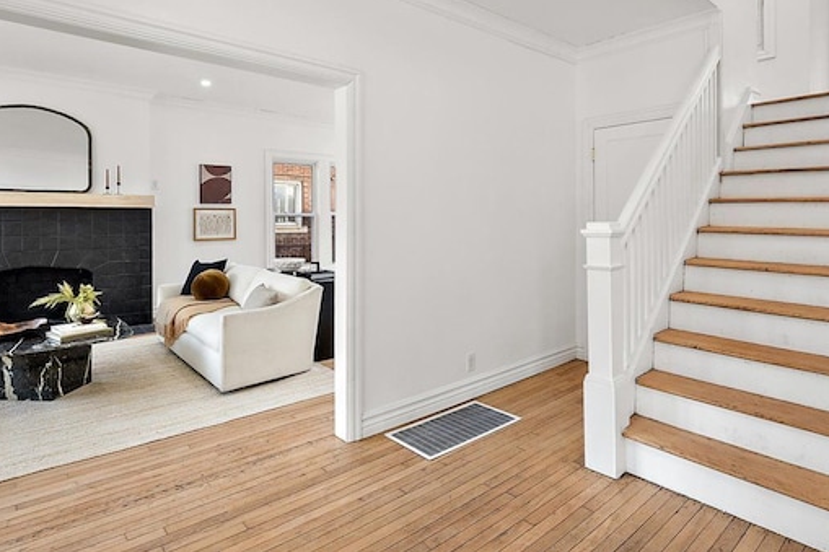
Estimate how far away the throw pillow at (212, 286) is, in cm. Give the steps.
Opposite edges: (191, 284), (230, 284)
Physical span ≈ 36.8 cm
Span in the image = 230 − 191 = 39 px
Focal length ≈ 490 px
Depth = focal length × physical span ÷ span in the image = 490 × 36.8 ÷ 39 = 462.4 cm
